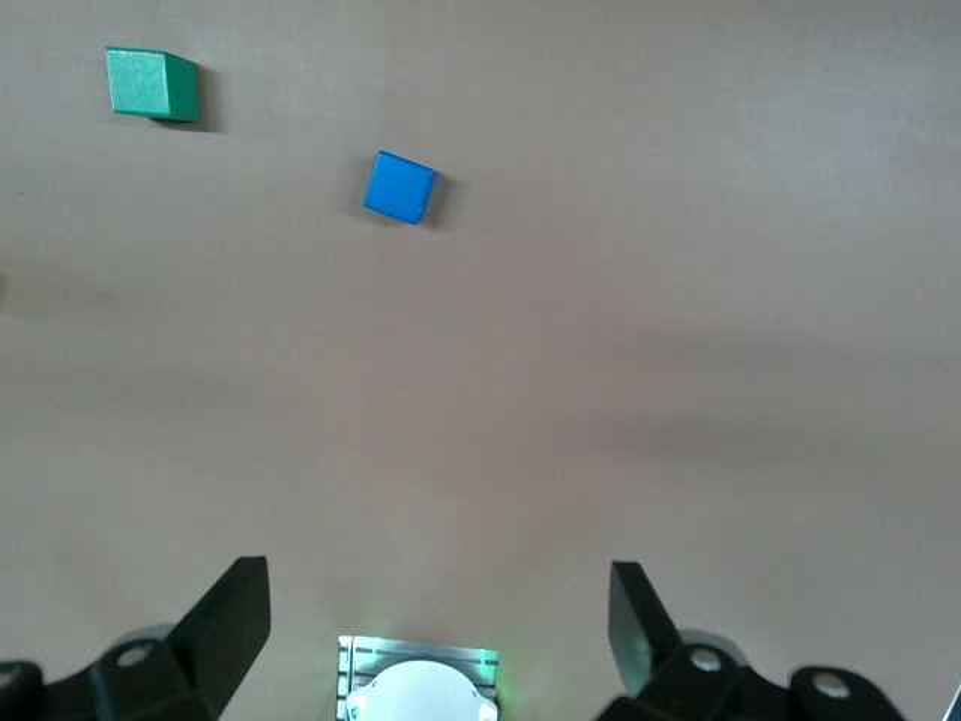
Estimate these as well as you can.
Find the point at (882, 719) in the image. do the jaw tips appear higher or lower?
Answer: higher
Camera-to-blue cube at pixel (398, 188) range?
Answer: 0.497 metres
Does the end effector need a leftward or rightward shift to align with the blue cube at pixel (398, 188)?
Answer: left
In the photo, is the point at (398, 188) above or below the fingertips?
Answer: above
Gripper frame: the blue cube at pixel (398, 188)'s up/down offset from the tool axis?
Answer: 0.169 metres up
